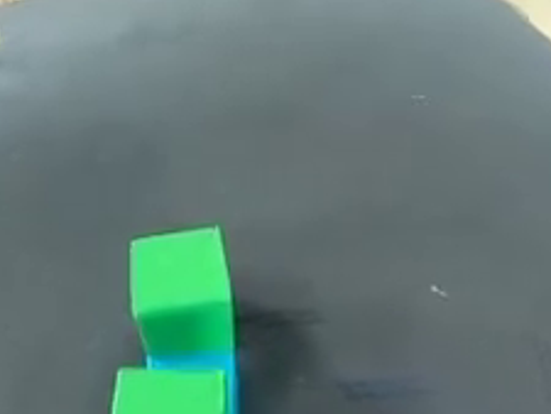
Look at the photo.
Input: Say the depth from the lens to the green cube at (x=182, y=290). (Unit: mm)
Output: 154 millimeters from the camera.
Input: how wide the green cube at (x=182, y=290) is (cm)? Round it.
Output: About 3 centimeters across.
